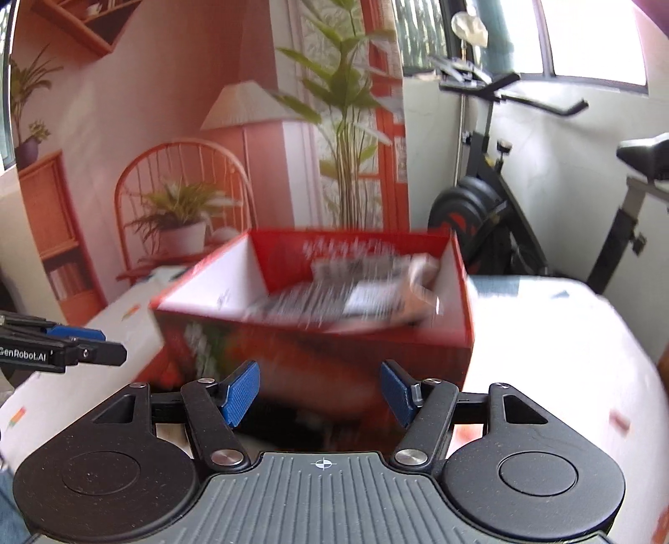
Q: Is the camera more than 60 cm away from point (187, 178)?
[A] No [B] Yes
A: [B] Yes
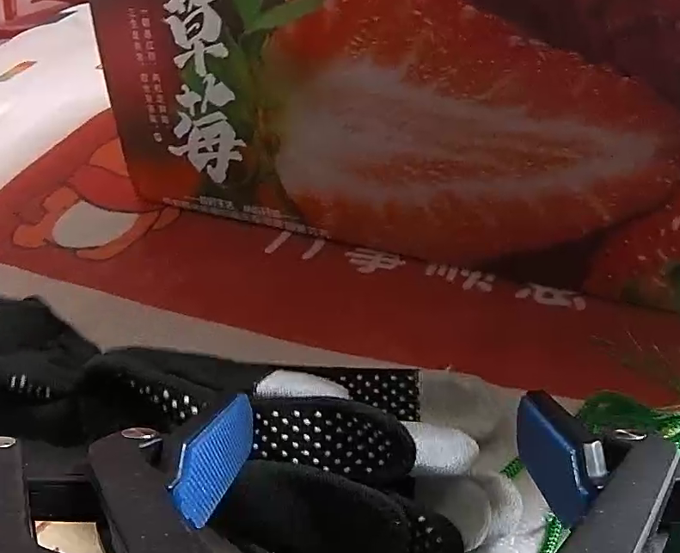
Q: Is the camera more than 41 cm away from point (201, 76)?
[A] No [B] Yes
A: [A] No
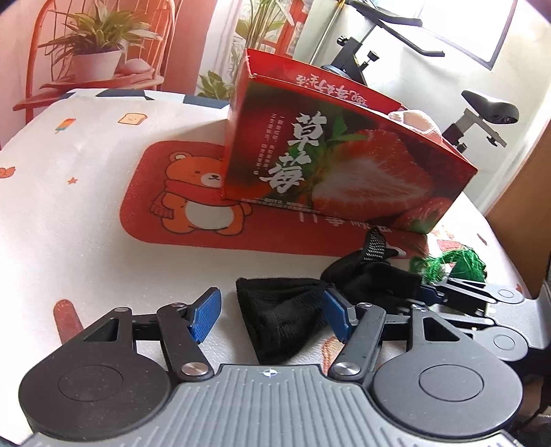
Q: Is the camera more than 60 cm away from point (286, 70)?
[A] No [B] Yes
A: [A] No
